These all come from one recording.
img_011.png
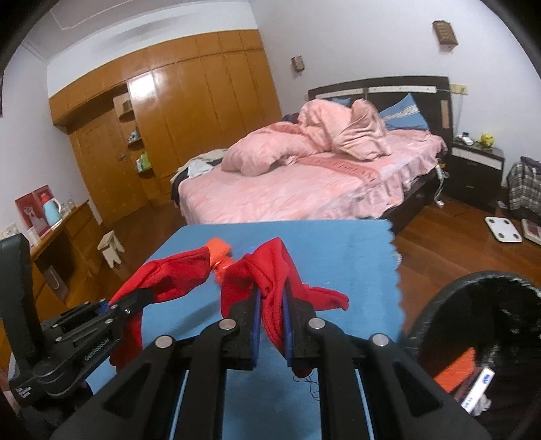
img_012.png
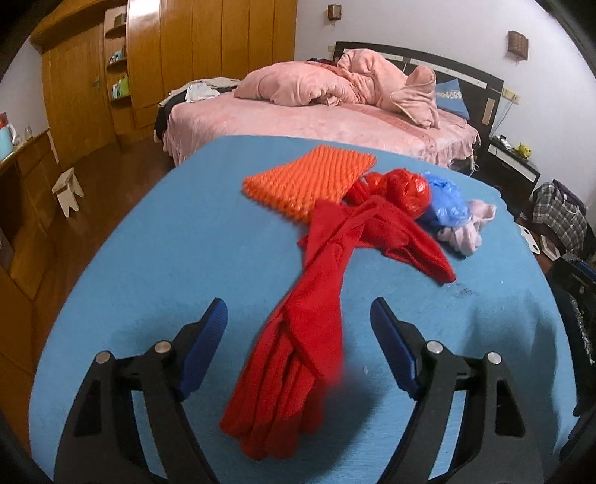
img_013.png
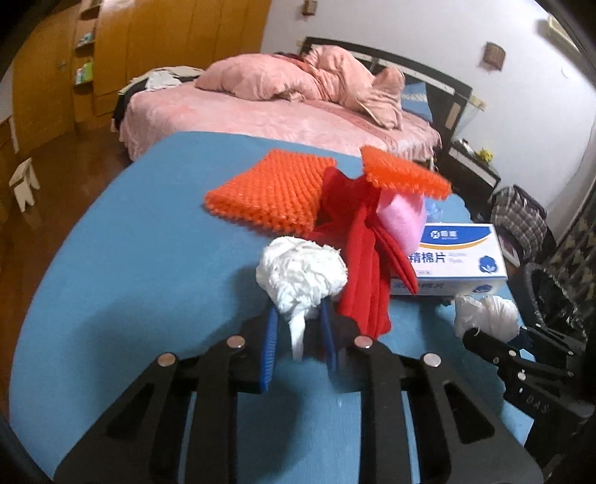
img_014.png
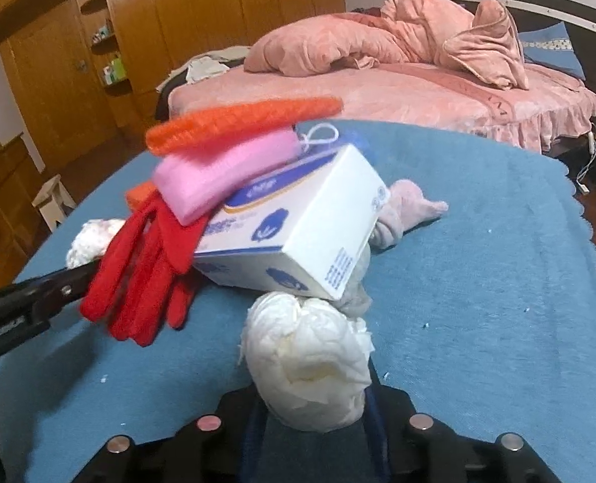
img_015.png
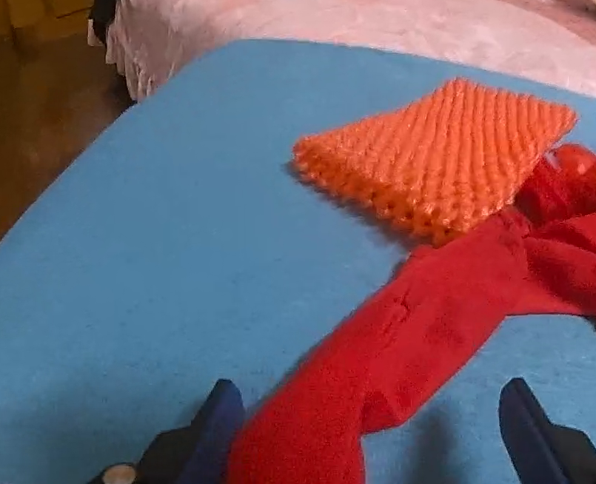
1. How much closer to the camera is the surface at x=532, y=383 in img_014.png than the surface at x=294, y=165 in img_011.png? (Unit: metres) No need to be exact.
1.0
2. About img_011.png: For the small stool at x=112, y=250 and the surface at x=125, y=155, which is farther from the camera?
surface at x=125, y=155
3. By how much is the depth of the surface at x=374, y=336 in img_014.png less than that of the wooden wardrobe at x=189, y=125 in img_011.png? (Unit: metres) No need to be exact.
2.4
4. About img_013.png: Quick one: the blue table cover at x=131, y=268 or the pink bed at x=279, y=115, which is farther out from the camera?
pink bed
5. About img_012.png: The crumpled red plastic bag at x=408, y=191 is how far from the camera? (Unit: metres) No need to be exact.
0.2
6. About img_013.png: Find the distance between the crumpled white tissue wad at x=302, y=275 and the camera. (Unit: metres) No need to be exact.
0.1
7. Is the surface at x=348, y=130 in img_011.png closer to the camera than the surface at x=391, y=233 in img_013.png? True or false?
False
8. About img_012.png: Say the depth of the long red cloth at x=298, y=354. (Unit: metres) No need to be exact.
0.1
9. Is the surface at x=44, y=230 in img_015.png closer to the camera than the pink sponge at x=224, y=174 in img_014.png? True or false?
False
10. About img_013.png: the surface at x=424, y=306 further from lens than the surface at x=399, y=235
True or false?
True
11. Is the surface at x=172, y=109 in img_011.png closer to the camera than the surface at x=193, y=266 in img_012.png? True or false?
False
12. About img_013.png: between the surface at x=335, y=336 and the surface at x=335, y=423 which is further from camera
surface at x=335, y=423
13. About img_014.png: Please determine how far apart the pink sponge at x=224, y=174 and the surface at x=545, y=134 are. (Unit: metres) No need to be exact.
1.1
